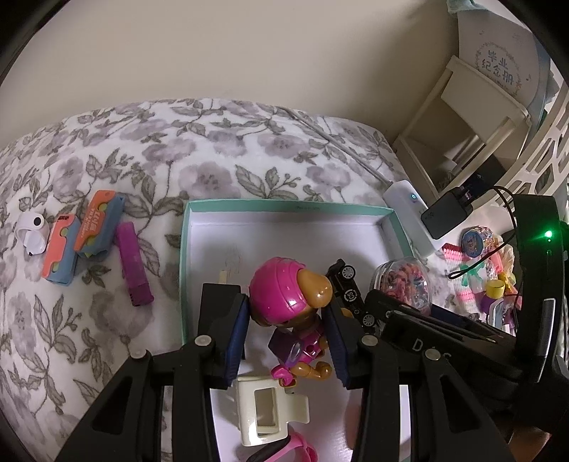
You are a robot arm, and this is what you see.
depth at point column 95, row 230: 0.144 meters
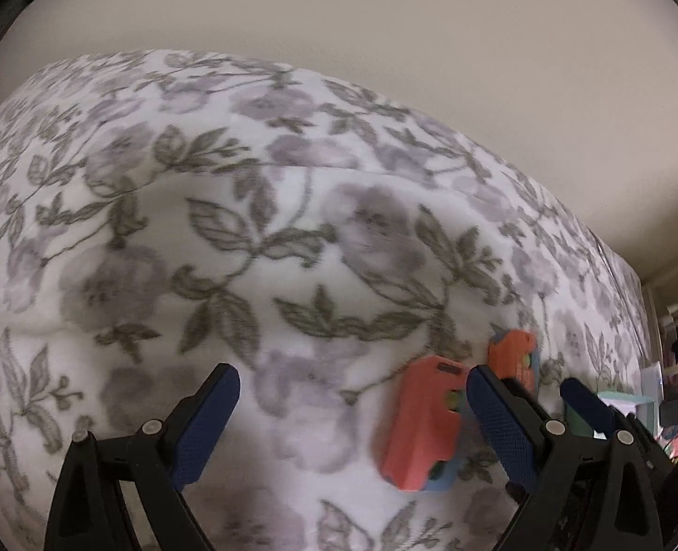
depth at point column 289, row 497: 0.104 meters
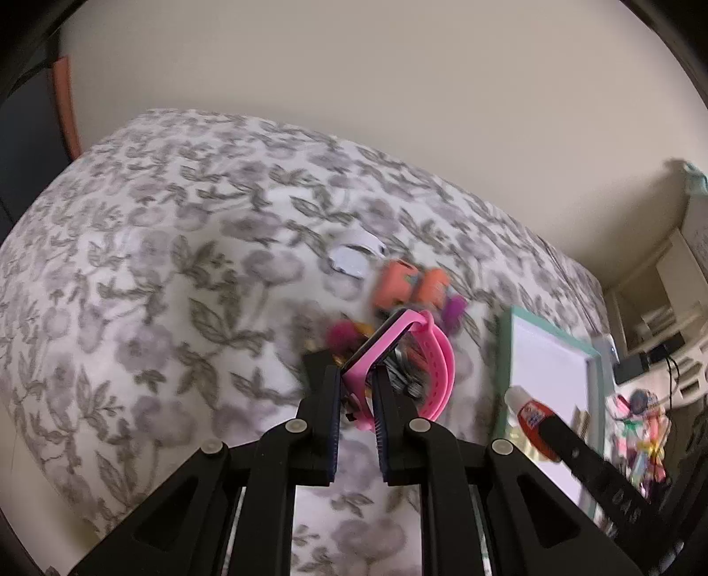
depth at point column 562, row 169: 0.351 meters
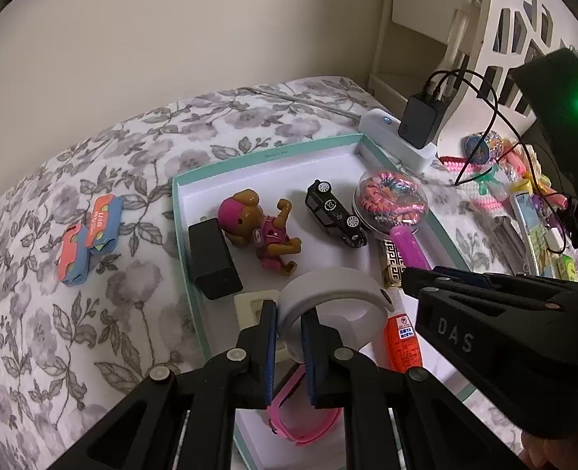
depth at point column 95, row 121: 0.335 meters
